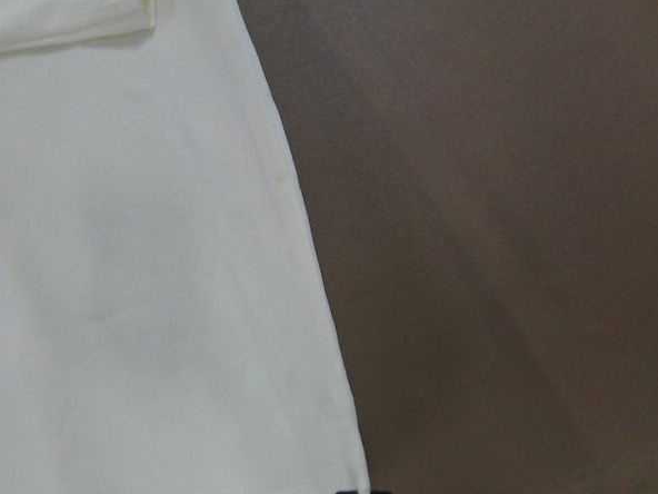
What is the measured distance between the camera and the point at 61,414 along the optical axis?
0.727 feet

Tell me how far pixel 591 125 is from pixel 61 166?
237mm

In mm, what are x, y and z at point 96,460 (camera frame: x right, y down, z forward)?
(-99, 91, 217)

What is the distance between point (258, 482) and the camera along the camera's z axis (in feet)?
0.686

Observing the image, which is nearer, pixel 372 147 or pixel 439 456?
pixel 439 456

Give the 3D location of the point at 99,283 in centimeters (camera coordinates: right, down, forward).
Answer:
(-10.3, 1.6, 22.8)

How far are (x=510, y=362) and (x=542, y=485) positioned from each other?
48 millimetres

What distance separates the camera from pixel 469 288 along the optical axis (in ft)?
0.699

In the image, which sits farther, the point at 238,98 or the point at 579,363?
the point at 238,98

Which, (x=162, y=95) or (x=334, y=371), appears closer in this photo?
(x=334, y=371)

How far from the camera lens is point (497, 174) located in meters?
0.218

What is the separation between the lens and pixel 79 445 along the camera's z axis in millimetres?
219

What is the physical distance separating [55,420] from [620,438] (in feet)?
0.763

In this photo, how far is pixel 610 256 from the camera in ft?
0.685

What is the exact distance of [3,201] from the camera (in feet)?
0.785

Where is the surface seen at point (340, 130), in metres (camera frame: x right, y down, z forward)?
(0.005, -0.052, 0.229)

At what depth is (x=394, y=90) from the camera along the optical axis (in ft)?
0.749

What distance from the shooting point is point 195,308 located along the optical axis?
22.3cm

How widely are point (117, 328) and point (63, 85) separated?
121 mm

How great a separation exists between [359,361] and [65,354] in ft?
0.426

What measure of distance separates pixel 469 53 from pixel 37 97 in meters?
0.204
